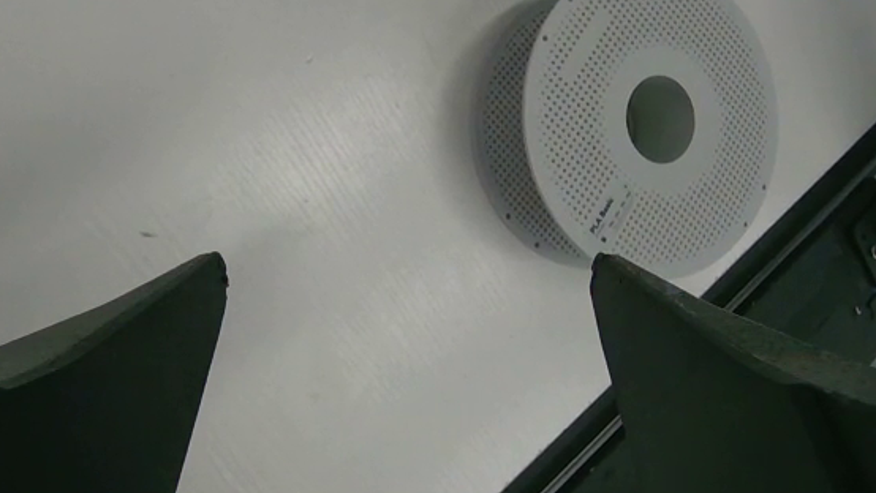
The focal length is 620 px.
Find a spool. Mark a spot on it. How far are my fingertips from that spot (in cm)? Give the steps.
Where the fingertips would meet: pixel (406, 269), depth ≈ 14.9 cm
Spool: pixel (647, 117), depth ≈ 41.3 cm
Forward = object depth − fingertip depth = 41.3 − 14.9 = 26.4 cm
Right of the fingertips ≈ 15.8 cm
Down from the fingertips ≈ -7.1 cm
Distance = √(forward² + right² + down²) = √(26.4² + 15.8² + (-7.1)²) = 31.6 cm
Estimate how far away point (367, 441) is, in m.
0.380
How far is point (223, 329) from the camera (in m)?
0.349
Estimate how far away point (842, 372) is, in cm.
7.9
